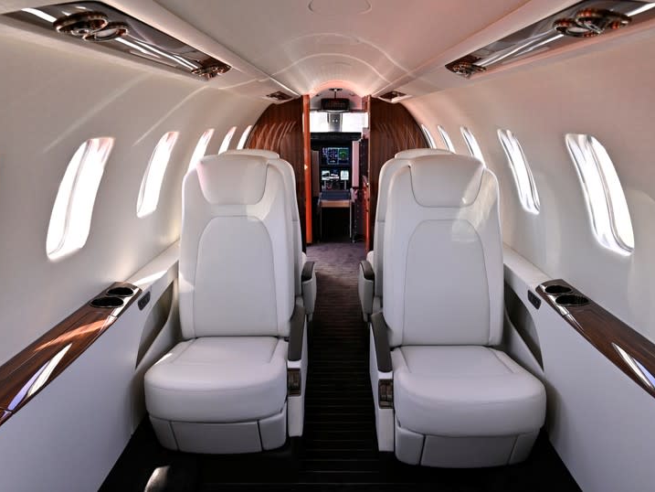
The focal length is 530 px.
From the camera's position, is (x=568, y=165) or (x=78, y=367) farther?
(x=568, y=165)

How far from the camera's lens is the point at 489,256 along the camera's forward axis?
3.08 metres

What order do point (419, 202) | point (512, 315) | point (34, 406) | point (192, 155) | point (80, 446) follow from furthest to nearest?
point (192, 155), point (512, 315), point (419, 202), point (80, 446), point (34, 406)

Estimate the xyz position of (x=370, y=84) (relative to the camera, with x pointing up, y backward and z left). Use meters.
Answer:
(1.95, -6.43, -0.52)

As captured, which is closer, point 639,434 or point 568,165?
point 639,434

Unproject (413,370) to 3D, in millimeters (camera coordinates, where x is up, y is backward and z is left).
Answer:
(-656, -2791, -452)

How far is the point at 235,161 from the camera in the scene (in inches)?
124

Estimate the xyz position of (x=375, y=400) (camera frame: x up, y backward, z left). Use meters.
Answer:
(-0.86, -2.97, -0.27)

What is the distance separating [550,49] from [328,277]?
5051 millimetres

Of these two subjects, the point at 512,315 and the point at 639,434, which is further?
the point at 512,315

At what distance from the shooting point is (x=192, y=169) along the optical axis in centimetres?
321

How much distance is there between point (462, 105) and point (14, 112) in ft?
11.9

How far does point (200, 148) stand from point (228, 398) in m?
3.73

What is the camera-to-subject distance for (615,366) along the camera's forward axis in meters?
2.25

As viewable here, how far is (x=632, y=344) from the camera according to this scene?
2430mm

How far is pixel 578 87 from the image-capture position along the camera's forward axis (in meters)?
2.37

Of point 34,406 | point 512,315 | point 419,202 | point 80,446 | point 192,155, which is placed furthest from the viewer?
point 192,155

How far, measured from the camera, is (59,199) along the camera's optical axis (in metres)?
3.01

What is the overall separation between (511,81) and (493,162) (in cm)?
205

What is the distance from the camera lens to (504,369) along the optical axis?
2.79 m

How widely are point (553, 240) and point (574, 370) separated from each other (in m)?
1.25

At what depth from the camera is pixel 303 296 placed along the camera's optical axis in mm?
4215

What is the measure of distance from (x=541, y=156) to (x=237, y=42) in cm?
205
